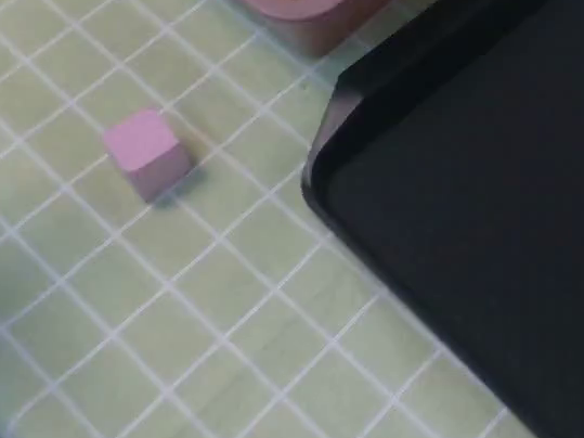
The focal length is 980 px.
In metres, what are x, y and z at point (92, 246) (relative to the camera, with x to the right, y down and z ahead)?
(-0.114, 0.015, 0.586)

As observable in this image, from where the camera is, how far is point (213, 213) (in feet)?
1.914

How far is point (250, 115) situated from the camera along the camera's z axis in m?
0.611

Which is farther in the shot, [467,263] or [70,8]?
[70,8]

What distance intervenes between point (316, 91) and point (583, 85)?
0.544 ft

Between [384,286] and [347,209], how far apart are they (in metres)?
0.053

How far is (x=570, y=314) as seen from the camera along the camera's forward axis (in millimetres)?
526

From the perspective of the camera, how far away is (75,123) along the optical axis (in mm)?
626

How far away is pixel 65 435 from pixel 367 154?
0.227 metres

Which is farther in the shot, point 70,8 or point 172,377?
point 70,8

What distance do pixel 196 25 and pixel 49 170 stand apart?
0.133 m

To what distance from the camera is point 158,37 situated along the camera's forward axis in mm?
648

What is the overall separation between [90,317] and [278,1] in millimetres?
204

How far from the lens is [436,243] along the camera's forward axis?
0.555m

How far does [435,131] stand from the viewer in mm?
587

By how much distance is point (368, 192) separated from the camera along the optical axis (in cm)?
57.5

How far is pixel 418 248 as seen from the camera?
555mm

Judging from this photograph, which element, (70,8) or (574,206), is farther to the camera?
(70,8)

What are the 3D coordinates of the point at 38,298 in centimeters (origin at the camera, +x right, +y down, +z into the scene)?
(-14.1, 4.4, 57.5)

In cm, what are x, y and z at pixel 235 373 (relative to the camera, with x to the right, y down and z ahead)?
(-3.0, 8.2, 53.9)

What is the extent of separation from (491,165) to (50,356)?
27.0 centimetres
